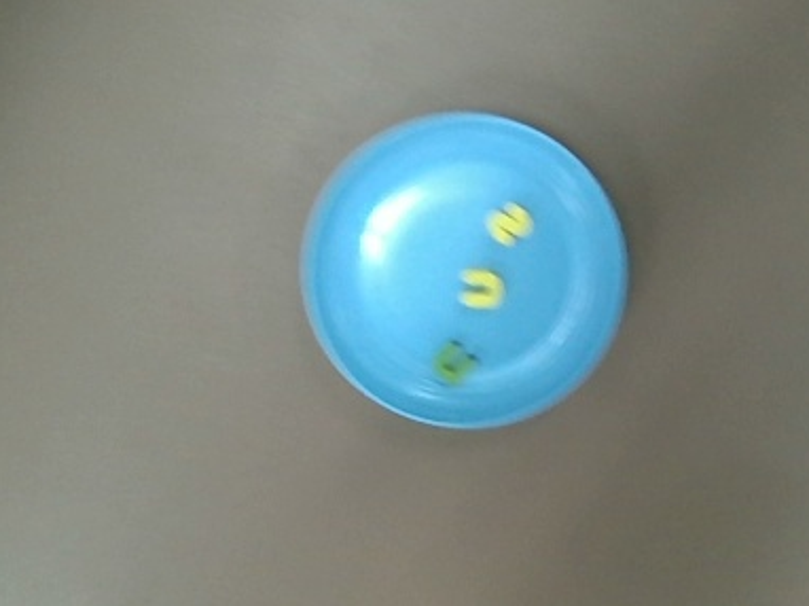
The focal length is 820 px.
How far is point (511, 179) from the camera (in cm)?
50.6
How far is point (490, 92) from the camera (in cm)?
49.8
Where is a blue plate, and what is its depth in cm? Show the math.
Position in the image: (462, 263)
Edge pixels: (301, 270), (625, 270)
Span in pixels = 625 − 301 = 324 px
Physical span ≈ 19.9 cm
Depth = focal length × physical span ÷ span in pixels = 820 × 19.9 ÷ 324 = 50.4 cm
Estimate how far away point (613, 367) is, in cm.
54.5
